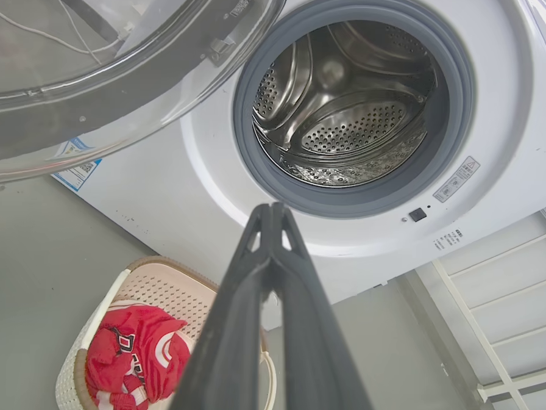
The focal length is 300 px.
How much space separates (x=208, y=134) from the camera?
1.568ft

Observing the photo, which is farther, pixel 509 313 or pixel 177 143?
pixel 509 313

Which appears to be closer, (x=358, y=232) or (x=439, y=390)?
(x=358, y=232)

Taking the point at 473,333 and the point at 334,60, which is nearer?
the point at 334,60

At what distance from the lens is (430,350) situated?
1497 millimetres

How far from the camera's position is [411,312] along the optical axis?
1.597 metres

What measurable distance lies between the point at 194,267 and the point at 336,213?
0.325 metres

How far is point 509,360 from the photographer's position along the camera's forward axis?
1.440 meters

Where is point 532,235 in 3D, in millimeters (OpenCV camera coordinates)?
(1286, 151, 1436)

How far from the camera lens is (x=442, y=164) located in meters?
0.455

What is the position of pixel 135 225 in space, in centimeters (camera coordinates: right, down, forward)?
(-27.5, 4.1, 60.2)

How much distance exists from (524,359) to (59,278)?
1918mm

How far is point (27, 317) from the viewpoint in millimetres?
450

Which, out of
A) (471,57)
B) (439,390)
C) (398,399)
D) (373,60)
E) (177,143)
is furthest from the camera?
(439,390)

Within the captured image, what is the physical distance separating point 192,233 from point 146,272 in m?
0.119

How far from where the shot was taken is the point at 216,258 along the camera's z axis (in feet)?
2.042

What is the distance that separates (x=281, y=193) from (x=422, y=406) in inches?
46.45

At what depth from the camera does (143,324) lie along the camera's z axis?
1.623ft

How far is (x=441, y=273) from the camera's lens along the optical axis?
5.564 ft

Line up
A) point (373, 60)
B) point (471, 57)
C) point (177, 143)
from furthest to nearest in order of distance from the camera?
point (373, 60) → point (177, 143) → point (471, 57)

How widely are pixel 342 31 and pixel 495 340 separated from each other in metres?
1.671

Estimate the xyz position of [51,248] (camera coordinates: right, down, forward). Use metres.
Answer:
(-0.389, 0.076, 0.525)

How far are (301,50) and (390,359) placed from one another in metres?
1.154
